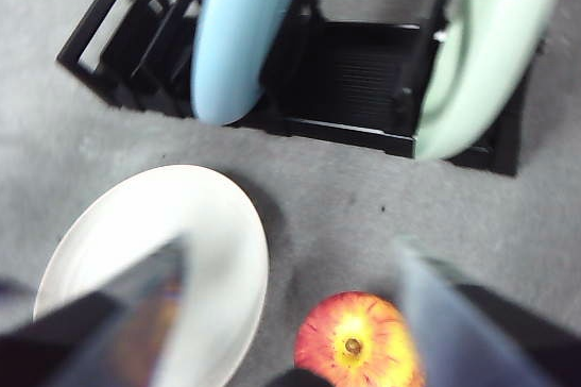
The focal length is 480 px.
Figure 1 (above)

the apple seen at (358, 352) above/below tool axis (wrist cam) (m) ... 0.12 down
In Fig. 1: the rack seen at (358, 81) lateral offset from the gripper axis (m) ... 0.06 to the right
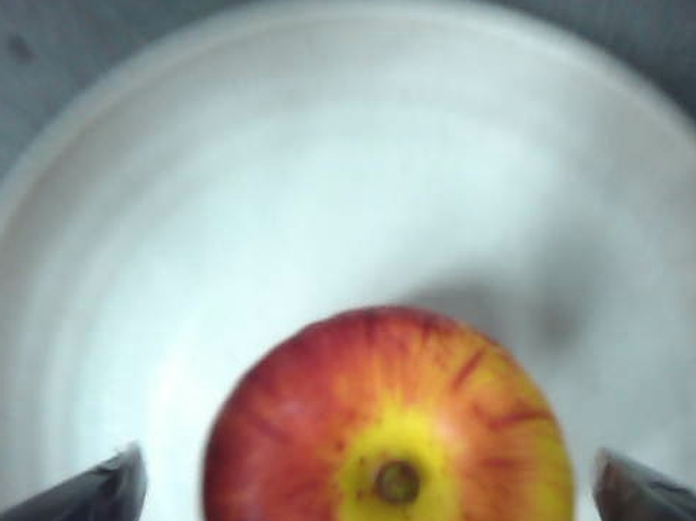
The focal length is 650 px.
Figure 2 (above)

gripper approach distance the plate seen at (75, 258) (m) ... 0.04
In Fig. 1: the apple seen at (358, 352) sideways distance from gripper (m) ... 0.04 to the right
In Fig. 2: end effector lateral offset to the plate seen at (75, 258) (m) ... 0.07 to the left
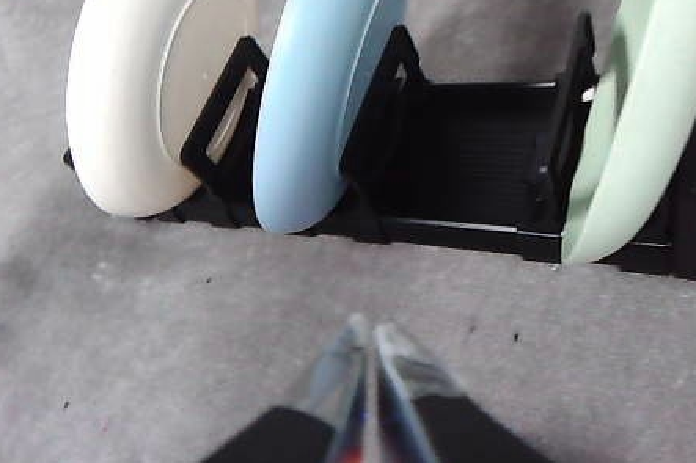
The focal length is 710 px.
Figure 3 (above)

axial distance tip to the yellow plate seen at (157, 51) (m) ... 0.27
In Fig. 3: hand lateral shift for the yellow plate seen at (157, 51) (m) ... 0.11 to the left
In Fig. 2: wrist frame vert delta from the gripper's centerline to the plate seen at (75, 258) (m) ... 0.03 up
